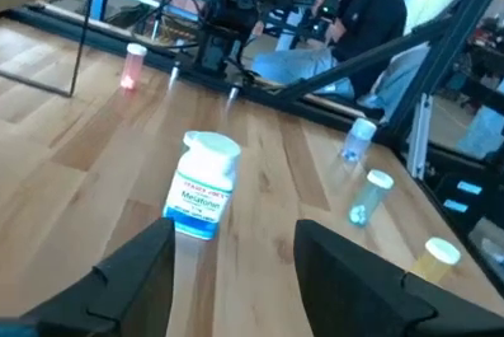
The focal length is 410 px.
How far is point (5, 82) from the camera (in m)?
0.494
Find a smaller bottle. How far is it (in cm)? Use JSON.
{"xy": [203, 183], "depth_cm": 33.0}
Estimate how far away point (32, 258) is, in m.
0.282
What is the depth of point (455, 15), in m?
0.648
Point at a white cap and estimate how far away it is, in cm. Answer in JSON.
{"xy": [439, 247], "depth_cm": 35.3}
